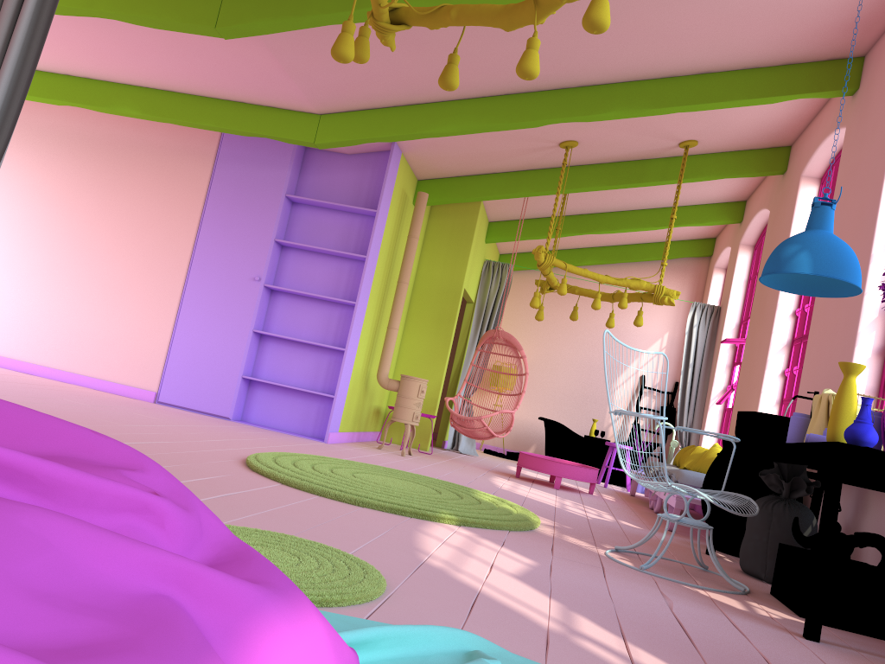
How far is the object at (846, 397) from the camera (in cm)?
352.0
